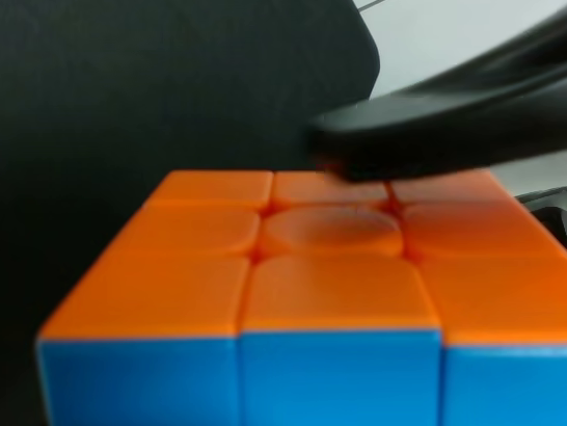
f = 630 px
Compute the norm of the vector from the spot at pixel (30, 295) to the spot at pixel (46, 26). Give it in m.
0.139 meters
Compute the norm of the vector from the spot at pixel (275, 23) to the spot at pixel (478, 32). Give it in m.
0.277 meters
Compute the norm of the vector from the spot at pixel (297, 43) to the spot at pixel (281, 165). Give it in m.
0.112 meters
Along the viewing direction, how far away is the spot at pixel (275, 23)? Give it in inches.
19.5 inches
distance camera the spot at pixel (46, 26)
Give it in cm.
33.1 centimeters
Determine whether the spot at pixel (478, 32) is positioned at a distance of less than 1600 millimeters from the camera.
Yes
